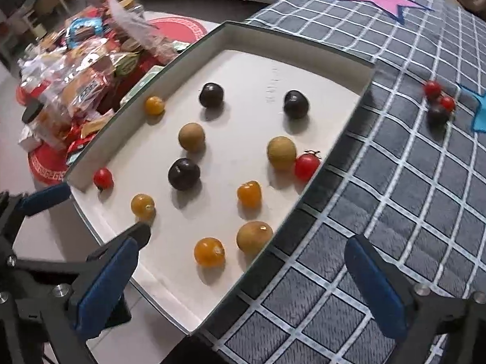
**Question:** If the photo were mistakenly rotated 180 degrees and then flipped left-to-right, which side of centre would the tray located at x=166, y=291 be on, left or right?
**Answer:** left

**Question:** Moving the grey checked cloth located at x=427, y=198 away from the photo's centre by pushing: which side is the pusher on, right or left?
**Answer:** left

